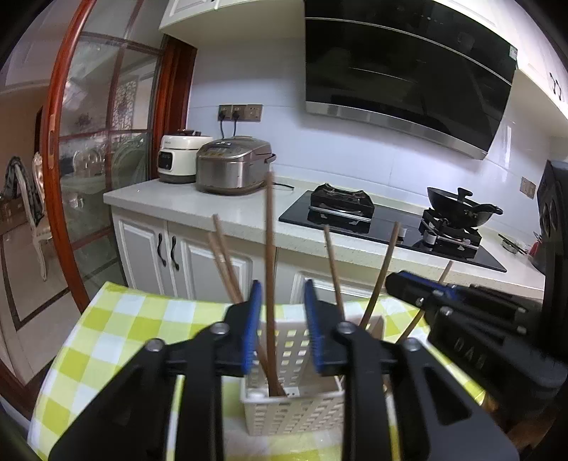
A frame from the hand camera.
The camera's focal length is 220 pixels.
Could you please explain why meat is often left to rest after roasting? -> Resting lets the juices settle, so less is lost when the meat is sliced.
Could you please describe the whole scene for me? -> This is a kitchen with white cabinets, a pale counter and a black gas cooktop with a dark pan on it. In front, a black and blue gripper is over a table with a yellow checked cloth, where a white perforated holder contains several brown sticks. A wood-framed glass door stands open on the left.
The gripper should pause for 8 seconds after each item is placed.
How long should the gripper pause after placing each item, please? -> It should pause for 8 seconds after each item is placed.
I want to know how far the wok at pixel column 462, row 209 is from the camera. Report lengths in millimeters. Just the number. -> 545
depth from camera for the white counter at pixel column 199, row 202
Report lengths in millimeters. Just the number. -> 685
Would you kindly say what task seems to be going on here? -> The gripper seems to be handling a long, thin brown stick at the white holder on the table.
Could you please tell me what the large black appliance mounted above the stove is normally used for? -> Drawing away cooking smoke and steam
